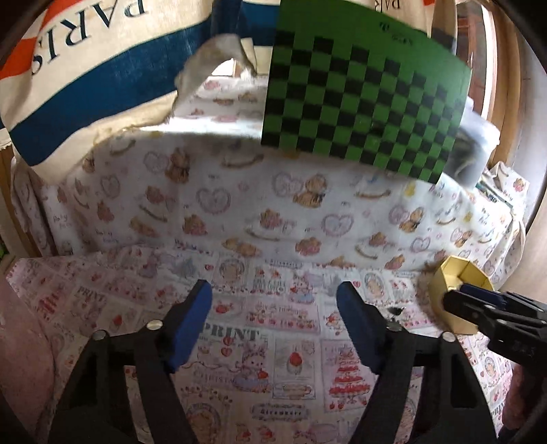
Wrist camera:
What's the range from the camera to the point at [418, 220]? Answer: I'd estimate 20.9 centimeters.
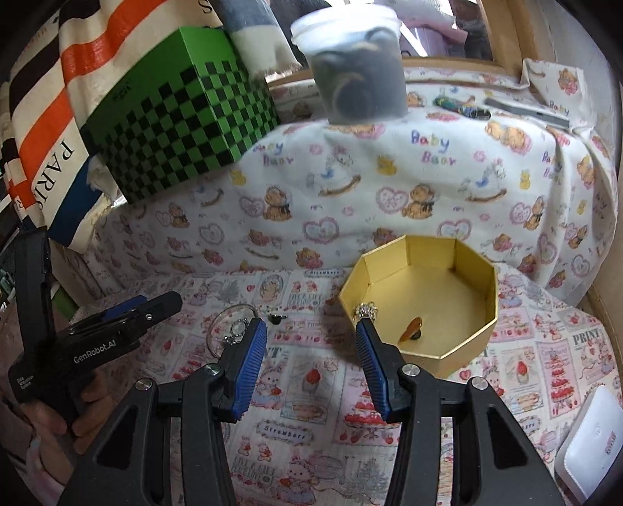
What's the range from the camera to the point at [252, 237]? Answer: I'd estimate 25.8 centimeters.
